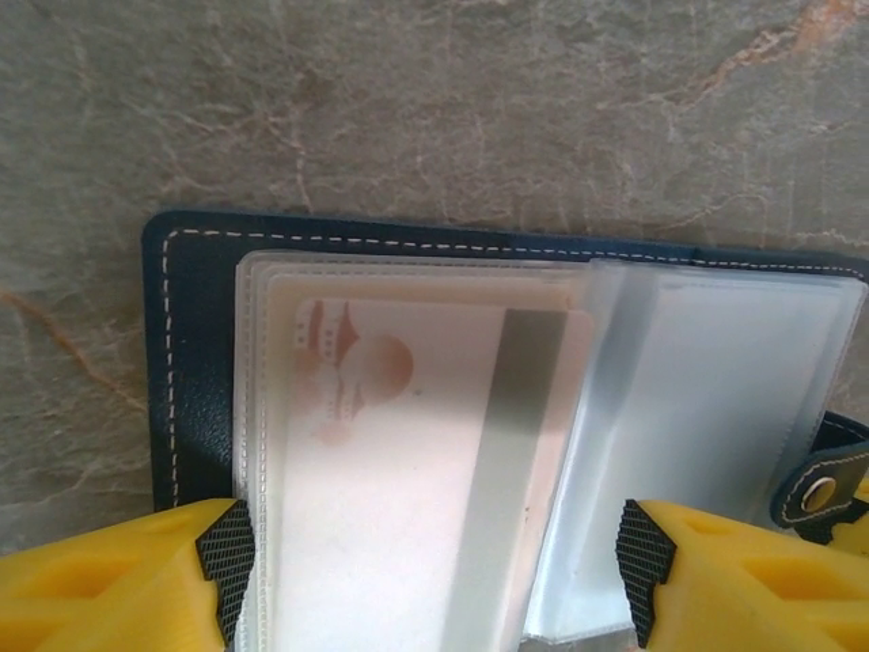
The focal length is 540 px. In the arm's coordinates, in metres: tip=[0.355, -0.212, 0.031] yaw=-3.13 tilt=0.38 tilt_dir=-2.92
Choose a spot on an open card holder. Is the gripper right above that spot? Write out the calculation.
Open card holder: pixel (190, 340)
Spot straight below the gripper: (419, 497)
Offset right in the picture ≈ -0.035 m
Offset up in the picture ≈ 0.034 m
Picture right, in the arm's axes = (cos(yaw), sin(yaw)) = (cos(-3.13), sin(-3.13)) = (-1.000, -0.012)
Picture up, in the arm's axes = (-sin(yaw), cos(yaw)) = (0.012, -1.000)
Move = offset right × picture right + offset up × picture up = -0.035 × (-1.000, -0.012) + 0.034 × (0.012, -1.000) = (0.035, -0.034) m
Target = tip + move = (0.355, -0.212) + (0.035, -0.034) = (0.390, -0.246) m
Length of the move = √(0.035² + (-0.034)²) = 0.049 m
Lined up (within 0.02 m)? 0.049 ≥ 0.02, so no
